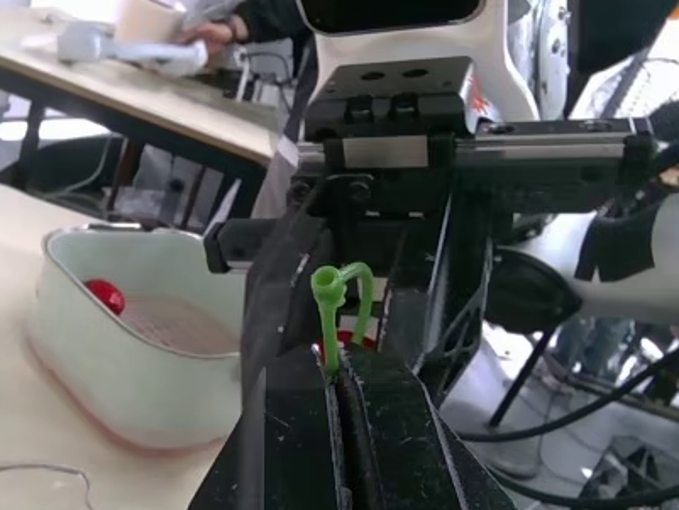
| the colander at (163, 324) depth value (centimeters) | 45.7 |
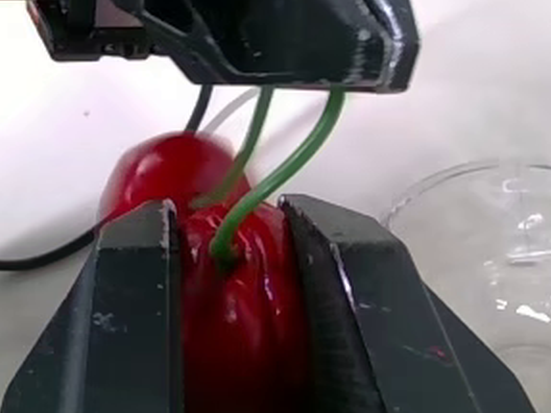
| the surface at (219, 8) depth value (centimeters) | 8.9 |
